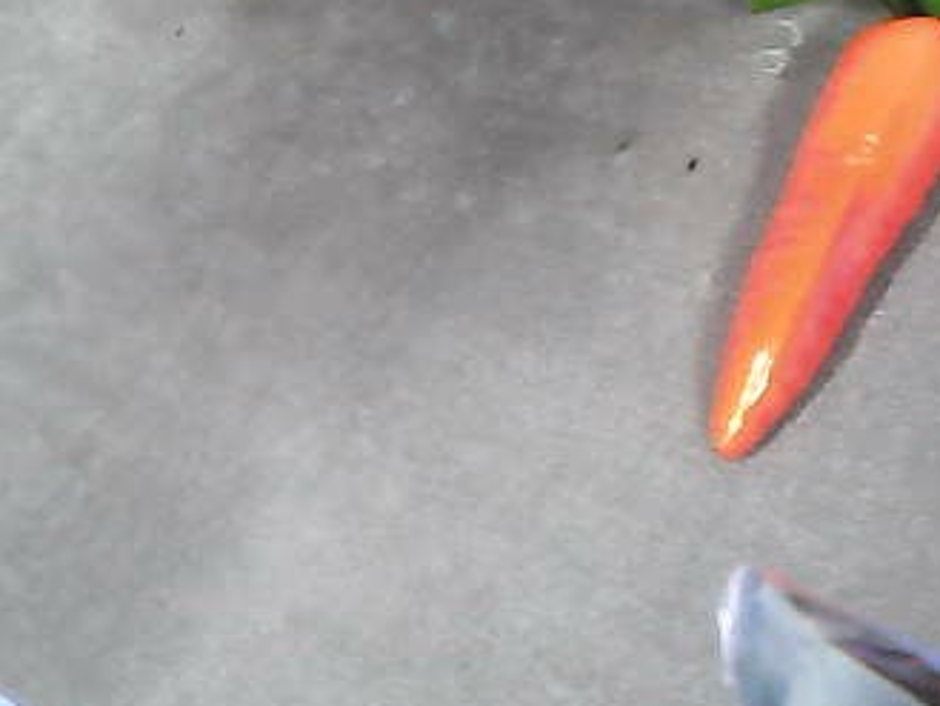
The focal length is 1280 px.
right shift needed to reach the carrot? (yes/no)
Yes.

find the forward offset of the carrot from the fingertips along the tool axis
25.0 centimetres.

